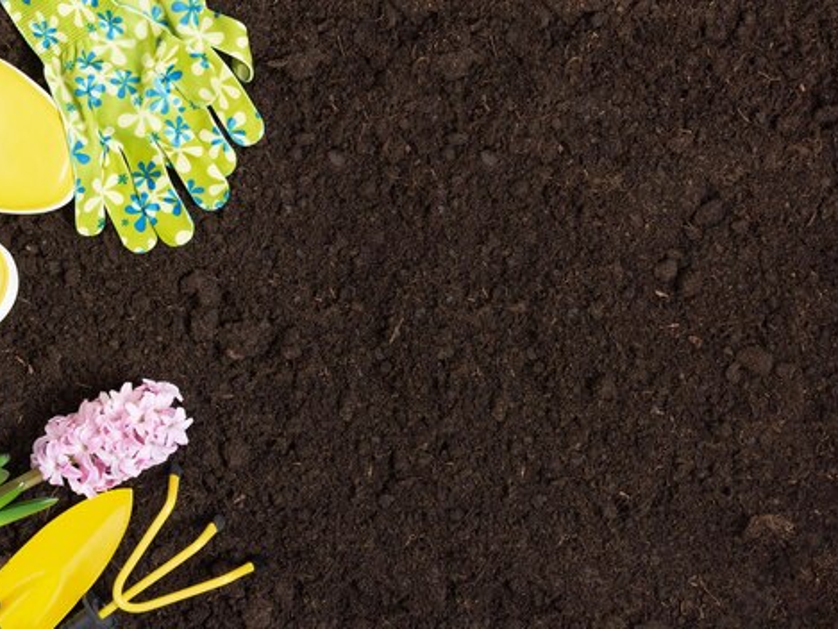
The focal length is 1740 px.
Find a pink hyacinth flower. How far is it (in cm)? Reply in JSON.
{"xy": [113, 438], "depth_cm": 120.5}
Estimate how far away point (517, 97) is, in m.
1.263
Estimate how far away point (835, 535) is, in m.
1.278
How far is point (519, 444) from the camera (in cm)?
127.6
